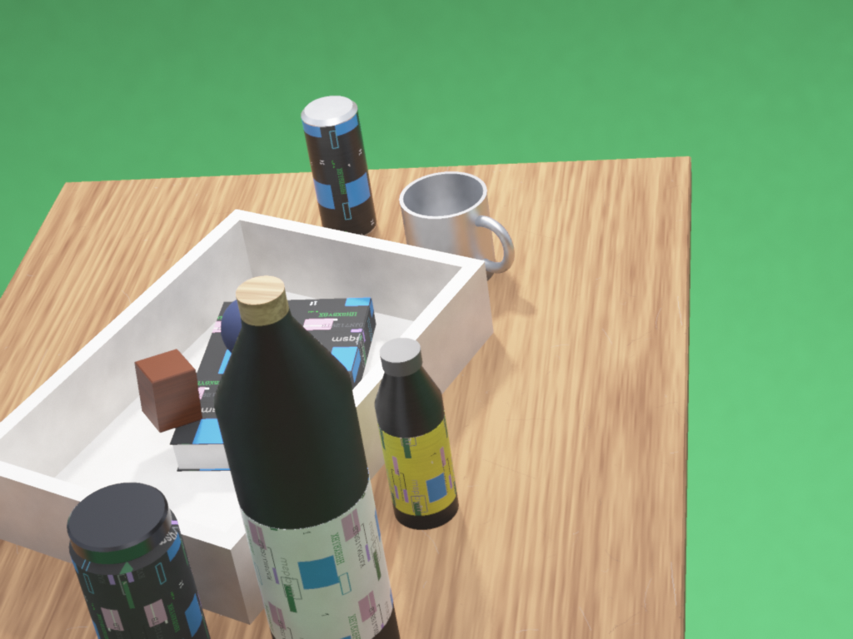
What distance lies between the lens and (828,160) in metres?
3.41

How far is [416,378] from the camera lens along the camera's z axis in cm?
125.7

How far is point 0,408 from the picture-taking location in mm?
1519

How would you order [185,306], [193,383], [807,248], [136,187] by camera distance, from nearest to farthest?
[193,383], [185,306], [136,187], [807,248]

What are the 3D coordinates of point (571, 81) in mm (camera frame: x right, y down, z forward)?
(318, -522, 3807)

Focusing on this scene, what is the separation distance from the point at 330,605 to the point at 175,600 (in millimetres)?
110

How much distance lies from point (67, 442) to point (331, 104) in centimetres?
40.8

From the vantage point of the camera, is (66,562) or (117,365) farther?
(117,365)

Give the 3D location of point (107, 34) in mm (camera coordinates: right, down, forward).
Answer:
(-790, -706, 4307)

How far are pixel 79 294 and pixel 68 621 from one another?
1.453ft

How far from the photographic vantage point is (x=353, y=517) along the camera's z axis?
112.3 centimetres

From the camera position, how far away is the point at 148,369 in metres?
1.39

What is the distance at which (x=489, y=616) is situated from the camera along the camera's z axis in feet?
4.07

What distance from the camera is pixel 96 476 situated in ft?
4.66

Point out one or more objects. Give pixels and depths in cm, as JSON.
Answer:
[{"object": "jar", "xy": [134, 565], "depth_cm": 114.6}, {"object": "can", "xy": [339, 165], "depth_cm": 161.4}]

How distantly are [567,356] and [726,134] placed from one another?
2.16 m

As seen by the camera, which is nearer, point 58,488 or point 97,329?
point 58,488

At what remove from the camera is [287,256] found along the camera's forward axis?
5.175 feet
